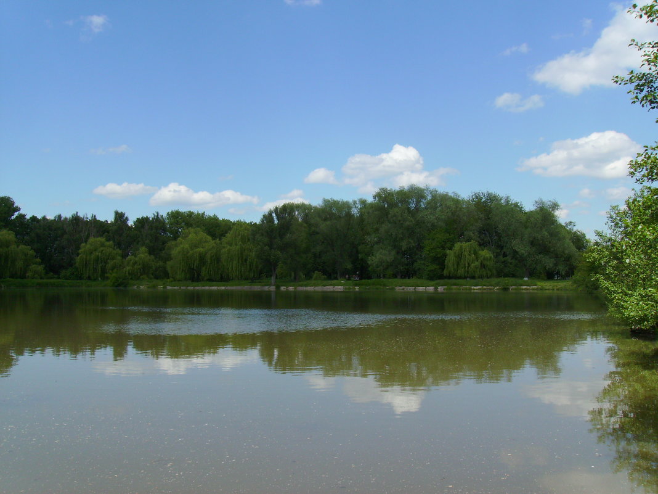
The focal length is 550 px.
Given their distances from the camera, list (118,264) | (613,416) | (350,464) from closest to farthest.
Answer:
(350,464) → (613,416) → (118,264)

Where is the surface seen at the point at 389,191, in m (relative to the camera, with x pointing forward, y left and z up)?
(68.00, -7.47, 6.83)

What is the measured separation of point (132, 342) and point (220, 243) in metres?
55.6

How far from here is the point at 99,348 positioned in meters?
15.1

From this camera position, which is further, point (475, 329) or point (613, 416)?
point (475, 329)

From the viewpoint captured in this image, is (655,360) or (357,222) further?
(357,222)

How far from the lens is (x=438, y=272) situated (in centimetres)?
6488

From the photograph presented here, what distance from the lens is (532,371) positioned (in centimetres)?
1166

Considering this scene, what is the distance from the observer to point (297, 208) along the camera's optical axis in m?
72.1

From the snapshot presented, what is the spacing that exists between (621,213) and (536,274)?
5356 centimetres

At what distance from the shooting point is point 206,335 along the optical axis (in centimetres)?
1856

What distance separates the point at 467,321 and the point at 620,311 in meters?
7.65

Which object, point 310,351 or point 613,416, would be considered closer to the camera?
point 613,416

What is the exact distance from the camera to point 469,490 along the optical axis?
5469mm

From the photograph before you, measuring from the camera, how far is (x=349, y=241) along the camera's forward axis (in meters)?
70.8

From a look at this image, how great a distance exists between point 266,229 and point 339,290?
468 inches

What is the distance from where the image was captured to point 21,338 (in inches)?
670

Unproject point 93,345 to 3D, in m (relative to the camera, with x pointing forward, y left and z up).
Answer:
(15.70, 6.70, -2.80)

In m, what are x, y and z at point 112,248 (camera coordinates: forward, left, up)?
(73.06, 28.65, -0.24)

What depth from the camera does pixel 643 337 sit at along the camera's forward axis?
669 inches

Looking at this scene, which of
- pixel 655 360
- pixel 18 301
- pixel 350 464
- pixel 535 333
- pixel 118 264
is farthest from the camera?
pixel 118 264

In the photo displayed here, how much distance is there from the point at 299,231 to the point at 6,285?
35.1 metres

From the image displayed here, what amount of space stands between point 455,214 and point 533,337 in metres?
51.3
